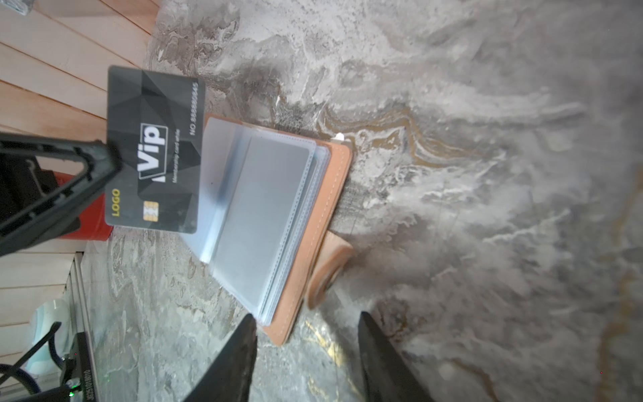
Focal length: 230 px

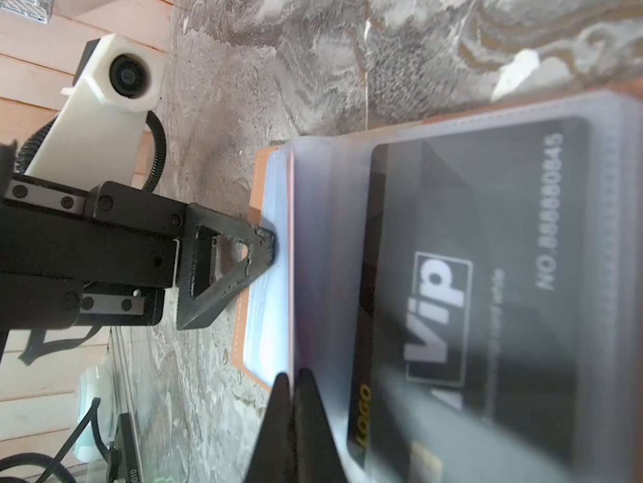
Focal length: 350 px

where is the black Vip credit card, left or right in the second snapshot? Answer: Right
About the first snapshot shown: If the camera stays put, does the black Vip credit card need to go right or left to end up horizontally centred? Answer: Right
